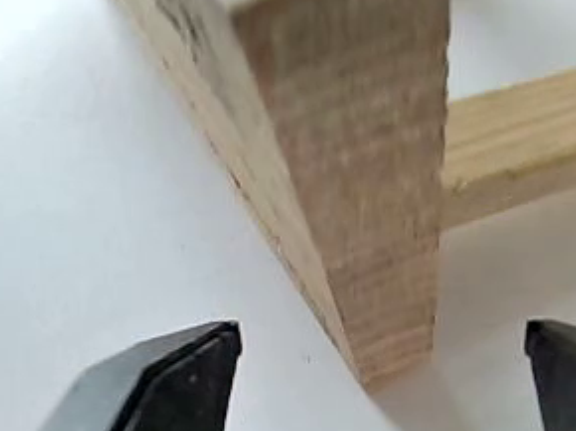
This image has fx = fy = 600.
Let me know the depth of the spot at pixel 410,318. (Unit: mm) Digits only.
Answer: 130
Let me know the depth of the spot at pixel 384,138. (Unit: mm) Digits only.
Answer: 81
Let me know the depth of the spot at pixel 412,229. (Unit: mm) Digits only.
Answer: 103
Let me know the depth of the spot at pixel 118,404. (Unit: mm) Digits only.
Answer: 70
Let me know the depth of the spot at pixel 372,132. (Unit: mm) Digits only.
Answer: 80
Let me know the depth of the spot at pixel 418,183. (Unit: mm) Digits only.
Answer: 92
